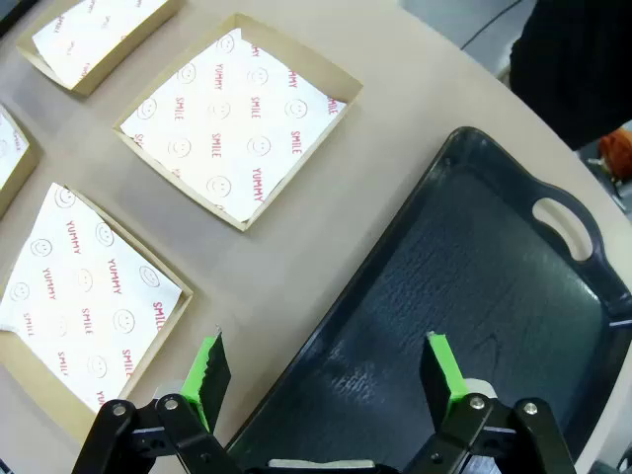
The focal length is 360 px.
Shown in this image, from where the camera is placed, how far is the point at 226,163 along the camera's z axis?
257mm

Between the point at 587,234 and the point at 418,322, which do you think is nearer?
the point at 418,322

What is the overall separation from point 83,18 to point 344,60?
0.915 ft

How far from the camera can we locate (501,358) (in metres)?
0.257

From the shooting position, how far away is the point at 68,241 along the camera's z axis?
227 millimetres

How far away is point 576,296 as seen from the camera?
0.277 metres

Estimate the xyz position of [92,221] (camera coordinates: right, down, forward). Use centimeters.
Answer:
(-16.3, -1.6, 22.5)

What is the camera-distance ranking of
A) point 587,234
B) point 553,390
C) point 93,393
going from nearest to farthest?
point 93,393
point 553,390
point 587,234

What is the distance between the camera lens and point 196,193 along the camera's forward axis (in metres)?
0.250

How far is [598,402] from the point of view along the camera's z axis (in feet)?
0.801

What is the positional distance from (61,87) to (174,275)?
22.1 centimetres

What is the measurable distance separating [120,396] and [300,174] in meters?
0.217

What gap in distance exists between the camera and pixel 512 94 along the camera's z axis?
312 millimetres

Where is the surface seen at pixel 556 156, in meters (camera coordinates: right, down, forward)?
(0.250, -0.091, 0.307)

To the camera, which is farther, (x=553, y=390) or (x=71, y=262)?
(x=553, y=390)

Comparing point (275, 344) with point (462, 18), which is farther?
point (462, 18)

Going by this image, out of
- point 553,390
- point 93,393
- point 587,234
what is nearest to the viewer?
point 93,393

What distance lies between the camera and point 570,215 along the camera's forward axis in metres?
0.287

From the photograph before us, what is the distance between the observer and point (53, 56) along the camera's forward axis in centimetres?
25.2

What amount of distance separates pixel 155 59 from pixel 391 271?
27.0 centimetres

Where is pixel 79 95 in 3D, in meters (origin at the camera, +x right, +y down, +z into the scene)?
(-0.214, -0.134, 0.253)

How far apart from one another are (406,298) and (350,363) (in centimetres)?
6.2

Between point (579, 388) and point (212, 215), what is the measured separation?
0.369 meters
